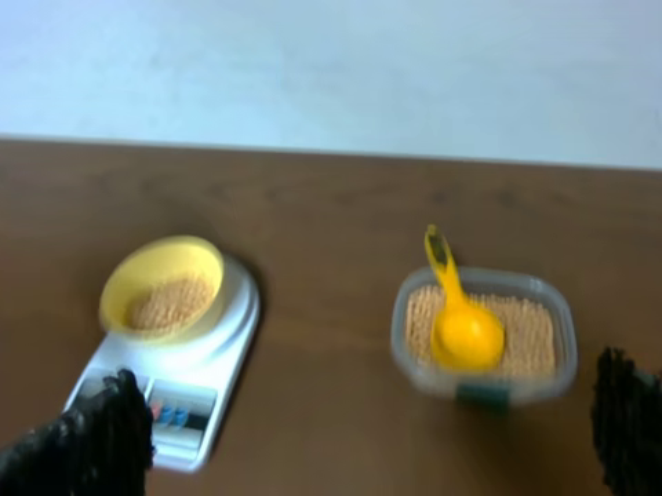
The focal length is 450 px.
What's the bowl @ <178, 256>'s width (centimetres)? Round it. 11cm
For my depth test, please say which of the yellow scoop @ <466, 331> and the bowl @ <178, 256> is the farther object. The bowl is further.
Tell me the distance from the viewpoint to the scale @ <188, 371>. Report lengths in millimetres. Around 444mm.
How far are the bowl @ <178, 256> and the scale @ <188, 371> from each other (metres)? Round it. Roughly 0.12m in a straight line.
